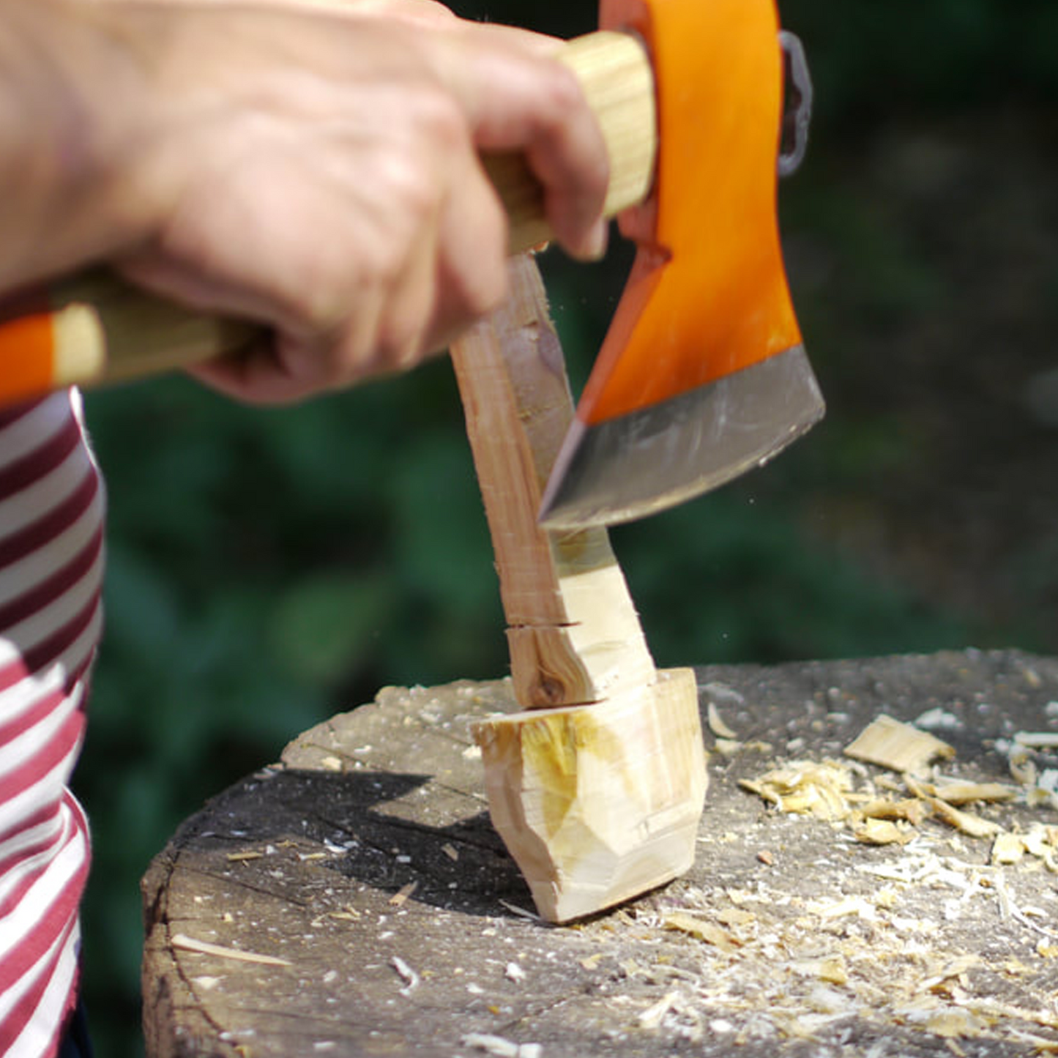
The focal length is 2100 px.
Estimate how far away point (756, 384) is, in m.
0.620
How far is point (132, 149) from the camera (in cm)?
44.7
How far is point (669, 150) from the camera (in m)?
0.574
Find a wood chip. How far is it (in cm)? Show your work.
Location: (225, 951)
Endpoints: (170, 941), (289, 965)
Size in pixels = sqrt((289 - 170)^2 + (965 - 941)^2) = 121 px
Physical size ≈ 3.6 cm
Depth = focal length * physical size / size in pixels = 2100 * 3.6 / 121 = 62.5 cm
